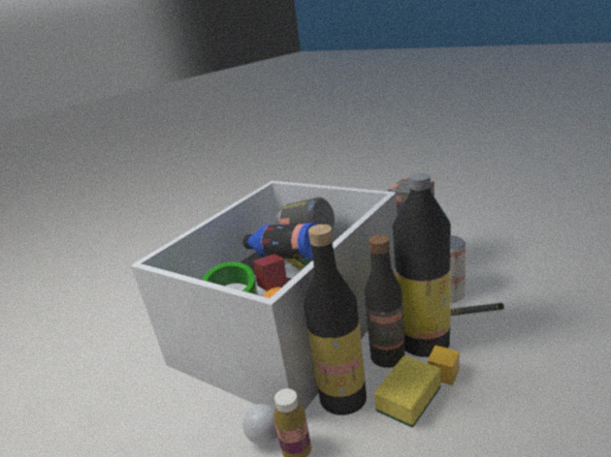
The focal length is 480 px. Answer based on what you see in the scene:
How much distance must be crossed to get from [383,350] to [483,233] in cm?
53.1

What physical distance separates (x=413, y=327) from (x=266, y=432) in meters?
0.297

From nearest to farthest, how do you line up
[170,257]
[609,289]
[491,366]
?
1. [491,366]
2. [170,257]
3. [609,289]

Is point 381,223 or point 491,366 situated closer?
point 491,366

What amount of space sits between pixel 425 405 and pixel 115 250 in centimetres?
103.1

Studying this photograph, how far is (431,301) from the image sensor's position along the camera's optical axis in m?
0.762

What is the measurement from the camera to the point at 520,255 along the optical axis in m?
1.067

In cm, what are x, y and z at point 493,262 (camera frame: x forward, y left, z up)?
(105.3, -41.0, -7.6)

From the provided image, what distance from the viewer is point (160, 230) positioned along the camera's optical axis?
4.851ft

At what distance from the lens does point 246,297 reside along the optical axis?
2.135ft

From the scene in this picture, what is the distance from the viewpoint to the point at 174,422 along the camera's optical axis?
2.461ft

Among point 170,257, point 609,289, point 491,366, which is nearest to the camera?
point 491,366

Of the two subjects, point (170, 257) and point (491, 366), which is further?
point (170, 257)

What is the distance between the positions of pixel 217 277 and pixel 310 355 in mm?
241

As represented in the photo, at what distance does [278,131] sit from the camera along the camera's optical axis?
2.432 meters

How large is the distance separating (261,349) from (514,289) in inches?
21.70

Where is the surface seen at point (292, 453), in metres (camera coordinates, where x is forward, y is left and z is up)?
(0.648, 0.018, -0.314)

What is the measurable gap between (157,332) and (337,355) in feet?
1.171

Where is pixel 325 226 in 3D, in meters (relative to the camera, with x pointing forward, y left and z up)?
(0.633, -0.026, 0.003)

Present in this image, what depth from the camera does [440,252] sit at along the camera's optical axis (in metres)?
0.730

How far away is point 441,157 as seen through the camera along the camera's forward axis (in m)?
1.725

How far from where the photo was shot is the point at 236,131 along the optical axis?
2572 mm
